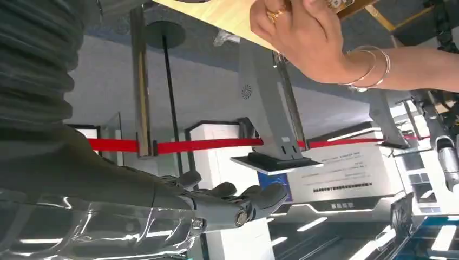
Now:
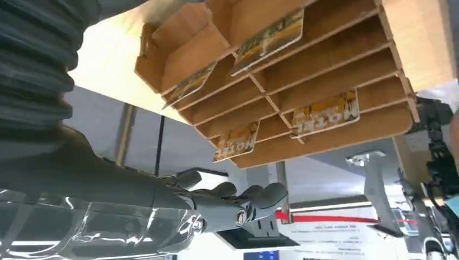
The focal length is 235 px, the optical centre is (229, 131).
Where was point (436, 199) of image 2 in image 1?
[447, 102]
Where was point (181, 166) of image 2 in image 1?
[188, 121]
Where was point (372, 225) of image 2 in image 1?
[379, 143]
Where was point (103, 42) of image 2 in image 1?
out of view
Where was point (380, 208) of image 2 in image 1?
[386, 127]
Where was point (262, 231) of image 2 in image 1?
[287, 155]
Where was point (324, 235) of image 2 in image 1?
[331, 166]
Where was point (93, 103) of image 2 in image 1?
[90, 66]
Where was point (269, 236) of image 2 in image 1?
[294, 159]
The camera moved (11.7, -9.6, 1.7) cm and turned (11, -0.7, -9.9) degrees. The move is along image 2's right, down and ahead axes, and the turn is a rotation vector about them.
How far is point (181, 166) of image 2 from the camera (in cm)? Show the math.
Same point in image 1: (188, 121)
Lens distortion: small
Corrected for the turn = (188, 121) rotated by (-11, 0.7, 9.9) degrees = (189, 159)
Shift in x = 189 − 181 = 8 px, too small to triangulate
Depth ≈ 338.6 cm
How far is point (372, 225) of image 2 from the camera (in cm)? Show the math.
Same point in image 1: (379, 143)
Lens distortion: small
Corrected for the turn = (379, 143) rotated by (-11, 0.7, 9.9) degrees = (381, 217)
Shift in x = 381 − 372 = 9 px, too small to triangulate
Depth ≈ 276.2 cm
